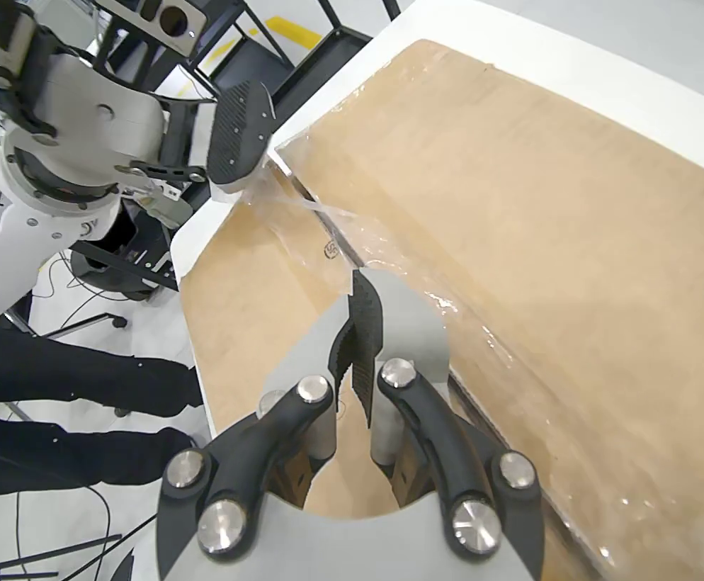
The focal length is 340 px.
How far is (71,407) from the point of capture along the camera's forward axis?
1.552 meters

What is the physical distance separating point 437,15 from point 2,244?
0.556 meters

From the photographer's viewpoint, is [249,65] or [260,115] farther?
[249,65]

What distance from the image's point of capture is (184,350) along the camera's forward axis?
1347mm

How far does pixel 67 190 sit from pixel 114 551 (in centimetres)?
154.4

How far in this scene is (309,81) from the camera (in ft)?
2.994

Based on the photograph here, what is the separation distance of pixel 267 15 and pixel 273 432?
9.108 ft

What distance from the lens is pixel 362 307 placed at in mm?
109

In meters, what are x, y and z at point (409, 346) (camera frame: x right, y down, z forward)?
(0.014, 0.016, 0.090)

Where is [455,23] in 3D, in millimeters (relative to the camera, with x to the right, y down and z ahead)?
(135, -352, 430)

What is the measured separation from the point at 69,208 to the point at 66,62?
0.114 meters

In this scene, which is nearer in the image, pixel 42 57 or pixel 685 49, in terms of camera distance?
pixel 42 57

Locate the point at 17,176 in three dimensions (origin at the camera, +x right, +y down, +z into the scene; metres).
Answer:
(-0.222, -0.074, 0.218)

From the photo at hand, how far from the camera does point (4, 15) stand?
0.118m

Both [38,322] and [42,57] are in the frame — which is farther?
[38,322]

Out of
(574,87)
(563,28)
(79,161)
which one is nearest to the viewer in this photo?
(79,161)

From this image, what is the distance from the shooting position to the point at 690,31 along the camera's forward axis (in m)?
0.807

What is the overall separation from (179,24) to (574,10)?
137.3 cm

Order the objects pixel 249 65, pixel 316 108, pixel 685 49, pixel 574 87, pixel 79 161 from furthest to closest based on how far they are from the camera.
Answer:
1. pixel 249 65
2. pixel 685 49
3. pixel 316 108
4. pixel 574 87
5. pixel 79 161

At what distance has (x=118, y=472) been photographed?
879 millimetres

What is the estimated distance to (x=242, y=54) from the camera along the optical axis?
1.759m

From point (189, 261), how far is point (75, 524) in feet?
4.948

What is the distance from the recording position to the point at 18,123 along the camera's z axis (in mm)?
149
